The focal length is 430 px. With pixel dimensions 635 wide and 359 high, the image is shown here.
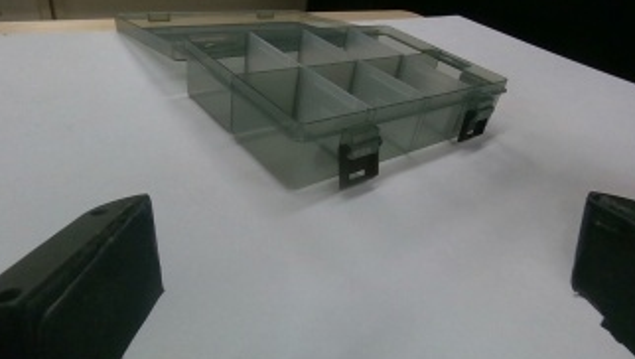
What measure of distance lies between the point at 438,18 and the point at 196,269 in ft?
1.89

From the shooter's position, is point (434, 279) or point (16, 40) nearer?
point (434, 279)

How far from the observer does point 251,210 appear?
207 mm

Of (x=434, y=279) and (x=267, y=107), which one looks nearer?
(x=434, y=279)

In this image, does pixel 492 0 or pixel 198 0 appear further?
pixel 198 0

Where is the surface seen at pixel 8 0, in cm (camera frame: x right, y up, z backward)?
(-88.2, 51.1, -121.8)

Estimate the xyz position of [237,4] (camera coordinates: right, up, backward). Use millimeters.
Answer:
(-321, 702, -1714)

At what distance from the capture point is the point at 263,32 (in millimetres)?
309

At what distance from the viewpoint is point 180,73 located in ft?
1.05

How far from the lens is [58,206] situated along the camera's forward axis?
187 mm

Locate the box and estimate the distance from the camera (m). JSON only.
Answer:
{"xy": [340, 91], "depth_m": 0.245}

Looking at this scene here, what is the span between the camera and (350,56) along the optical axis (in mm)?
299

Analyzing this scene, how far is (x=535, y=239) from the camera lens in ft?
0.74

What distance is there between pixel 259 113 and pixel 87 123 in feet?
0.34

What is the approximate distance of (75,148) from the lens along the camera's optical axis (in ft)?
0.73

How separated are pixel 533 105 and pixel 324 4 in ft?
4.11

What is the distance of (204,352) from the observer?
0.471 feet

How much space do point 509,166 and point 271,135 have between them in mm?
169
